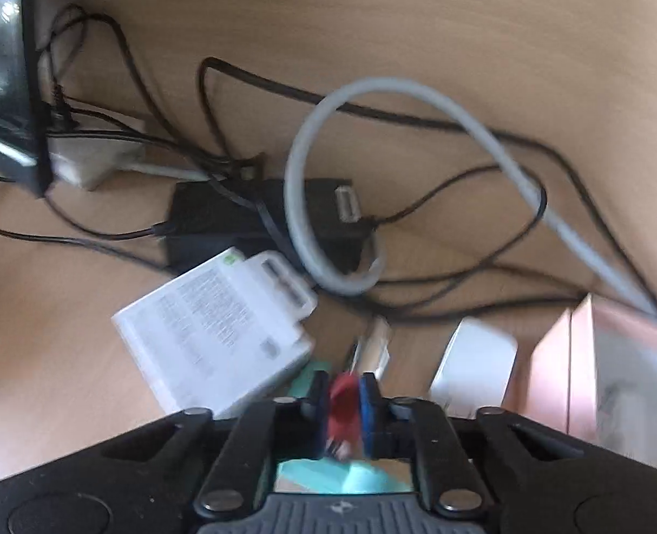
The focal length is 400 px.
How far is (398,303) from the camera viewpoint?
0.724 feet

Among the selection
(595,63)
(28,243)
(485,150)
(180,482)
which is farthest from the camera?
(28,243)

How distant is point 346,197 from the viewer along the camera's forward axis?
238 mm

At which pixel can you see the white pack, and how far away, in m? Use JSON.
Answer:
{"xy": [217, 326], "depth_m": 0.172}

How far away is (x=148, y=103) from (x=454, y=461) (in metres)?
0.320

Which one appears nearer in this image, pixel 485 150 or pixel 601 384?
pixel 601 384

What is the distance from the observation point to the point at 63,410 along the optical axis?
16.0cm

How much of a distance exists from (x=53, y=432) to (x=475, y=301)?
0.244 metres

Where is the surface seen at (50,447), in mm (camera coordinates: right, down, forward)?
(-135, 84, 146)

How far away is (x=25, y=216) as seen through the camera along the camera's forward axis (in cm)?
24.7

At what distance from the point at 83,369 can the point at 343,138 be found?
0.198 metres

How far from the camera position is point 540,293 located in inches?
9.07

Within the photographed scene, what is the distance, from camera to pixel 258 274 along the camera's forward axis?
0.191 m

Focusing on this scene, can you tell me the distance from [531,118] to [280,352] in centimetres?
17.0

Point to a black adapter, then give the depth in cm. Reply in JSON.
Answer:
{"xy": [228, 218], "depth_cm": 21.4}

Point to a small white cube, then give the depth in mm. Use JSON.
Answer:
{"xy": [477, 364], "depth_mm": 181}

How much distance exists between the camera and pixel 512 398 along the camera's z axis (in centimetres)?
18.9

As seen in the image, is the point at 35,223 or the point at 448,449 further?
the point at 35,223

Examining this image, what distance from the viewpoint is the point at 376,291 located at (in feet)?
0.734

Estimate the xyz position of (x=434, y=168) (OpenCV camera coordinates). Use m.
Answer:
(0.060, -0.057, 0.222)

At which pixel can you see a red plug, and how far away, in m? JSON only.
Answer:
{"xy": [345, 402], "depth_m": 0.125}

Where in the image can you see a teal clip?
[331,478]
